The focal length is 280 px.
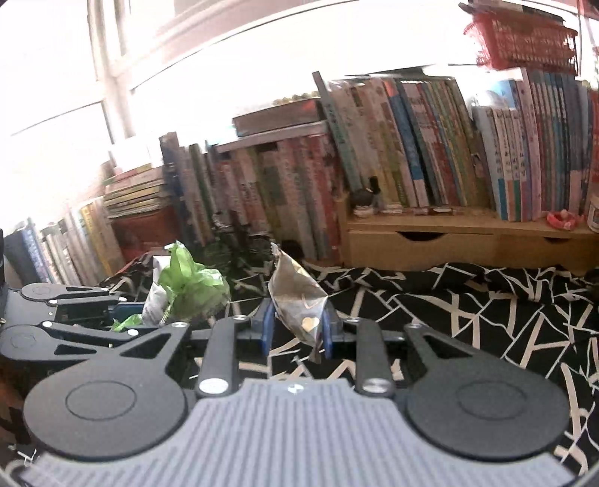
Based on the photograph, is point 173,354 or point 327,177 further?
point 327,177

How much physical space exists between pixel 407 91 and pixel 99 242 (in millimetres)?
743

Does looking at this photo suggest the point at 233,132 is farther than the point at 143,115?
No

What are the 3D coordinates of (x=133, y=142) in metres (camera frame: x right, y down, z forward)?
(-0.548, -0.325, 0.789)

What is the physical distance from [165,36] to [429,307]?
0.875m

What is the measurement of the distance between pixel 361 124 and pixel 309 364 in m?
0.356

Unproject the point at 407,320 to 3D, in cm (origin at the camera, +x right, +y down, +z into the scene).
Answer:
(14.3, 10.4, 32.6)

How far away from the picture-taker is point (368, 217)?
1.433 ft

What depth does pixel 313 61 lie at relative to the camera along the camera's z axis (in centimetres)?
54.8

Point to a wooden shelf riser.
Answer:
[449,240]

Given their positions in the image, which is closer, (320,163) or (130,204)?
(320,163)

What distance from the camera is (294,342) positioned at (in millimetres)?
341

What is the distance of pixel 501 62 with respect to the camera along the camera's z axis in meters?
0.267

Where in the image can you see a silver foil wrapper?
[298, 300]

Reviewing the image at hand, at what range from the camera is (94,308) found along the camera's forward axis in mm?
168

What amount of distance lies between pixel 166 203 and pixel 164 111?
414 mm

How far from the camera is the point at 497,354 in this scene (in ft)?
0.762

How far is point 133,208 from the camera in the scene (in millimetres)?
583

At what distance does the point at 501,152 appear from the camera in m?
0.308
